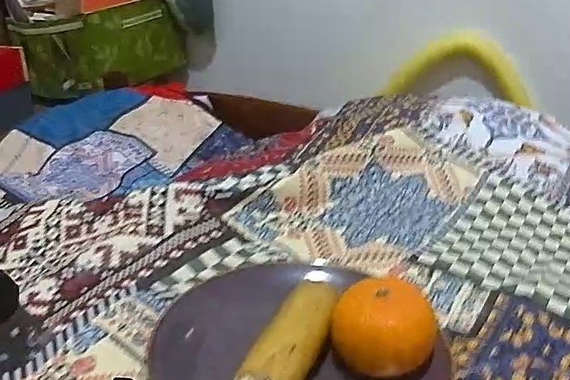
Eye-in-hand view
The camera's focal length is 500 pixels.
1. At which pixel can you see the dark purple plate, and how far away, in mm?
215,342, 323 millimetres
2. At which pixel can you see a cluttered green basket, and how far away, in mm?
103,45, 1354 millimetres
